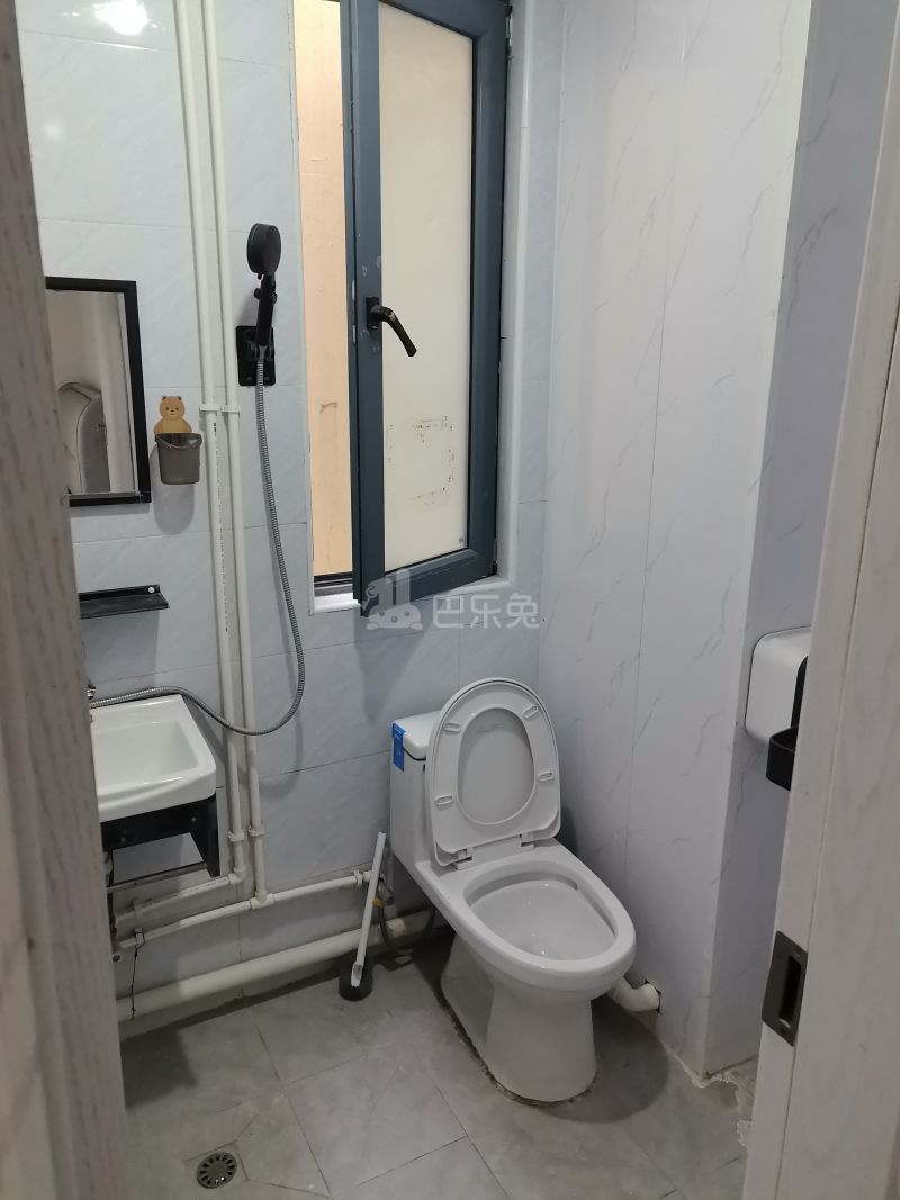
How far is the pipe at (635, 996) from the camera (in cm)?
221.7
